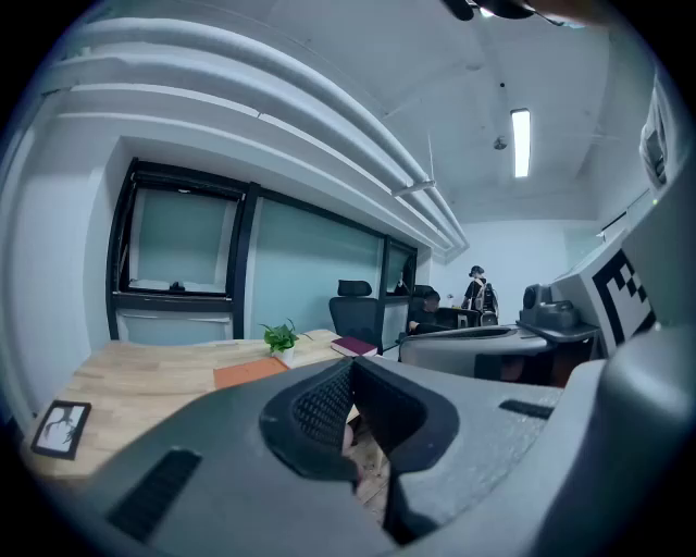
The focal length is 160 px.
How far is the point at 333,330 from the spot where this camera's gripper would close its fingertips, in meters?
1.70

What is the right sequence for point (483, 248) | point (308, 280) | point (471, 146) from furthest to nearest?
point (483, 248)
point (471, 146)
point (308, 280)

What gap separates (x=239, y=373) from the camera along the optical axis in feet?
1.45

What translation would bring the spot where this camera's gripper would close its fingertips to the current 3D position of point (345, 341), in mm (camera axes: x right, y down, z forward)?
(-36, 320, 820)

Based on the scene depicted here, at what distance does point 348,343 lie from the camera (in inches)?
35.71

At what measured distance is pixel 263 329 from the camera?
4.057 feet

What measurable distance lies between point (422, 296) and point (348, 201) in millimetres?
1586

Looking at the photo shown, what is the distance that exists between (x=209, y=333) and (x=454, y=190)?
4.43m

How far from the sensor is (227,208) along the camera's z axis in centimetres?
103.3

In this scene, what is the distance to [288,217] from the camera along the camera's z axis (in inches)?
52.24

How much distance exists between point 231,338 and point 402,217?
2.17m

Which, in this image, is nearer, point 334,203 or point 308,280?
point 334,203

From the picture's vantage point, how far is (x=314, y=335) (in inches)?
42.65

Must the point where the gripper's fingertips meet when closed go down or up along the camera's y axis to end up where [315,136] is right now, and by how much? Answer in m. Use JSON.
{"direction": "up", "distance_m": 0.909}

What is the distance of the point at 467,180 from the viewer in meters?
2.48

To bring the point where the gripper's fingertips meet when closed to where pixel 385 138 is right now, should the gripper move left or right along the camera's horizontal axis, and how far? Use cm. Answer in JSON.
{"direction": "right", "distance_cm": 20.6}

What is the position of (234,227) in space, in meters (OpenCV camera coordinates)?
(-0.820, -0.354, 0.999)

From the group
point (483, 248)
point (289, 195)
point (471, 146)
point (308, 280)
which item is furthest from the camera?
point (483, 248)

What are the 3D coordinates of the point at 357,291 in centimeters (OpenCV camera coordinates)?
(6.7, 12.4, 152.6)

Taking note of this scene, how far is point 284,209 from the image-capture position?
4.242ft

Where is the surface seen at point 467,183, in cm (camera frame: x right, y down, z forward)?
(230.3, -186.4, 257.2)

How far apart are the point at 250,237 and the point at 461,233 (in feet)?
9.05

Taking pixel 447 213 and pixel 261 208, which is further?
pixel 447 213

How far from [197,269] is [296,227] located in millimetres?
872

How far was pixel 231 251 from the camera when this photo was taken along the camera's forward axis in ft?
3.28

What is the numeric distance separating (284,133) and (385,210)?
121.4cm
